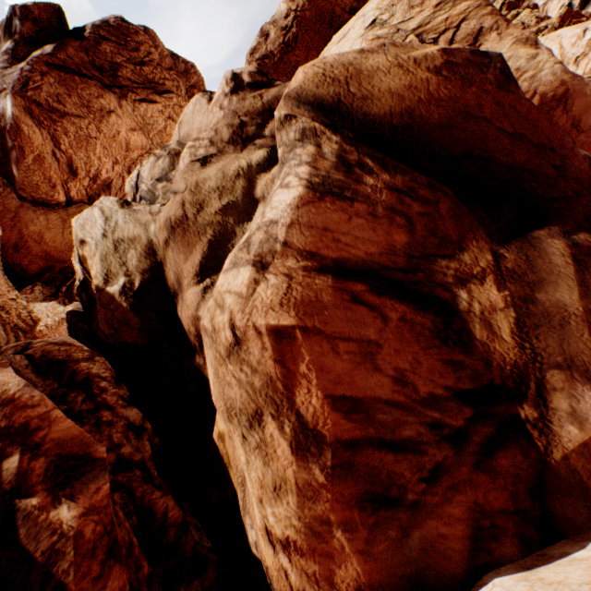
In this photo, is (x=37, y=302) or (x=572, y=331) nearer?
(x=572, y=331)

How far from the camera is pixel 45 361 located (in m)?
5.96

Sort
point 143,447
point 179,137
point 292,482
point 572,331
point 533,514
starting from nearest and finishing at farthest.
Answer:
point 292,482 → point 533,514 → point 572,331 → point 143,447 → point 179,137

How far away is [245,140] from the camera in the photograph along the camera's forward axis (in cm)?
771

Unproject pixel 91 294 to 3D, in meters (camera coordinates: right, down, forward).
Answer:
(-6.41, -0.04, 9.30)

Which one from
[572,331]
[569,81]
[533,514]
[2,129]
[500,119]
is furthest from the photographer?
[569,81]

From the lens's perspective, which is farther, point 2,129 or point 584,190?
point 2,129

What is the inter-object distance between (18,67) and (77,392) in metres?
27.1

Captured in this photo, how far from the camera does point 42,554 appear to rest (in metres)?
2.99

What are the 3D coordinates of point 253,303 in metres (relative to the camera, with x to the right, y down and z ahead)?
(-0.51, 0.10, 3.59)

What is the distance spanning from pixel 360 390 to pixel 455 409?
59.3 inches

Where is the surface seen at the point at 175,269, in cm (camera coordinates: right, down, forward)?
(-278, -61, 688)

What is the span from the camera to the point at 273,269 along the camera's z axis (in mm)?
3871

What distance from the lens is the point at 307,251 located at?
4.24 metres

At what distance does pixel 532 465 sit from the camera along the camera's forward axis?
4.02m

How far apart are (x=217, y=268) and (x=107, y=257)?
362 centimetres

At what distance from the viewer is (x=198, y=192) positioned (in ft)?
21.7

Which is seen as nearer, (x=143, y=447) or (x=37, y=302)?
(x=143, y=447)

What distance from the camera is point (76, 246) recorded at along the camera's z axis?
8.76m

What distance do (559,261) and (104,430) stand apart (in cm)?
847

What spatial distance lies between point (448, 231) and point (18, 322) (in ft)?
45.8

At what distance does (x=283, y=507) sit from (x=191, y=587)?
320 centimetres

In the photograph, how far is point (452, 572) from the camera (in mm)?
3516
